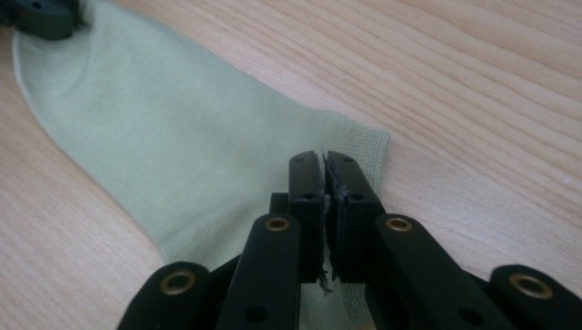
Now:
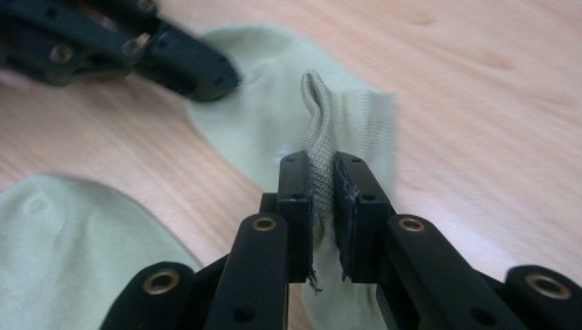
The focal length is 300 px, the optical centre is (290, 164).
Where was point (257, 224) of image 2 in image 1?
on the gripper
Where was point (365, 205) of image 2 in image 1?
on the gripper
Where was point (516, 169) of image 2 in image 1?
out of view
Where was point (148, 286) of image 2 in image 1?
on the gripper
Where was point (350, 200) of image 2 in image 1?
on the gripper
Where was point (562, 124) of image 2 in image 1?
out of view
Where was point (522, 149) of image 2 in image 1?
out of view
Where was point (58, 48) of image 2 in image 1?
moved
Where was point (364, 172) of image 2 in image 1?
on the gripper
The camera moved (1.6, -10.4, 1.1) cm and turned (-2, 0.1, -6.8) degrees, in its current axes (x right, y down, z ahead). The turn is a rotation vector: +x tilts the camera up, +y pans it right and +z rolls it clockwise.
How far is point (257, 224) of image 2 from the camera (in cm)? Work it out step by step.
Same point in image 1: it moves with the camera, so can't triangulate
Depth ≈ 7.2 cm
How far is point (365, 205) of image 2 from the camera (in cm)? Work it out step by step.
Same point in image 1: it moves with the camera, so can't triangulate
Depth ≈ 7.6 cm
